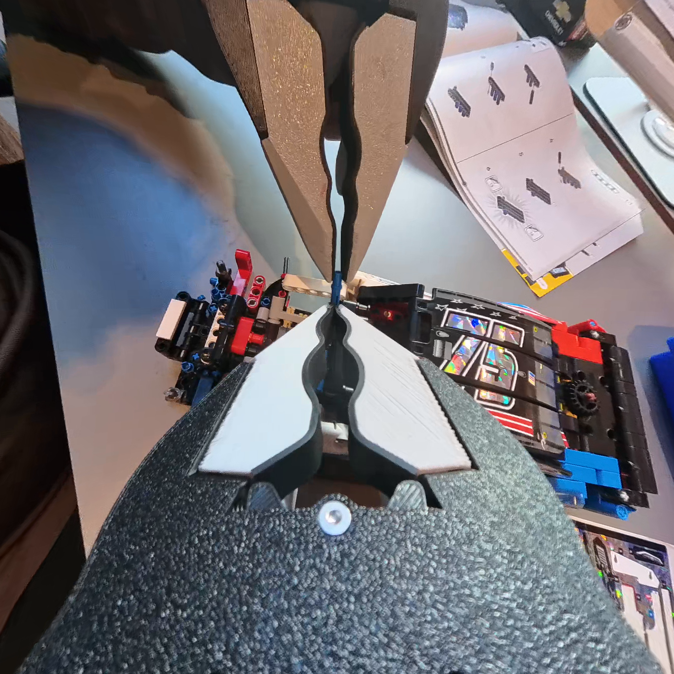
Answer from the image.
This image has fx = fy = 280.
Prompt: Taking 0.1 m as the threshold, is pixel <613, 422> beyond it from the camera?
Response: Yes.

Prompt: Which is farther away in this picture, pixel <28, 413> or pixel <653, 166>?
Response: pixel <653, 166>

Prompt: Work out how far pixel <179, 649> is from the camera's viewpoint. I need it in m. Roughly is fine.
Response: 0.04

